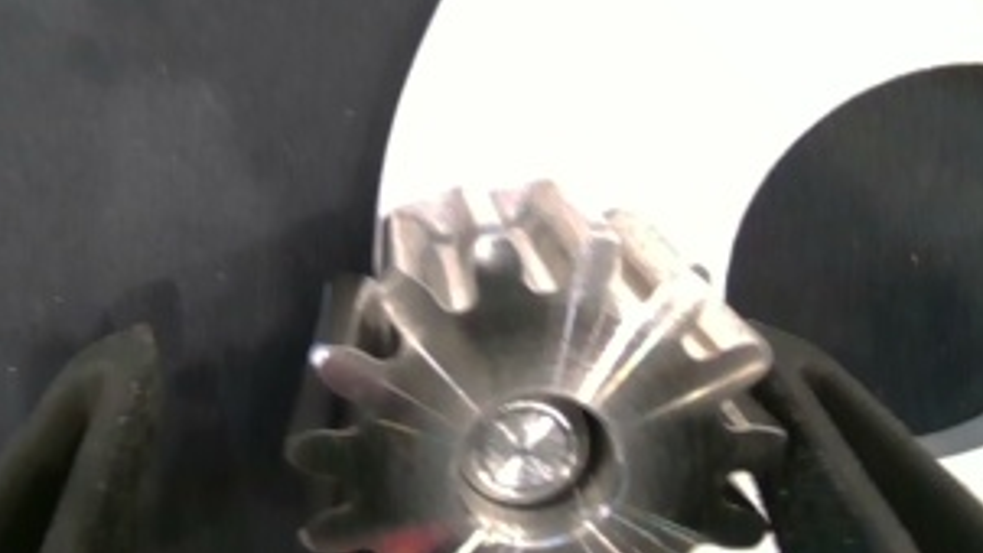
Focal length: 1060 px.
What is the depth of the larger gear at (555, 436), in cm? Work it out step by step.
Actual span: about 4.1 cm
Edge pixels: (324, 383), (730, 477)
Span in the image = sqrt((730 - 324)^2 + (477 - 383)^2) = 417 px
Depth = focal length * actual span / span in the image = 1060 * 4.1 / 417 = 10.4 cm
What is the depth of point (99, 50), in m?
0.130
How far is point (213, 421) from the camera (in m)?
0.148
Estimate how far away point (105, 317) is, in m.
0.143
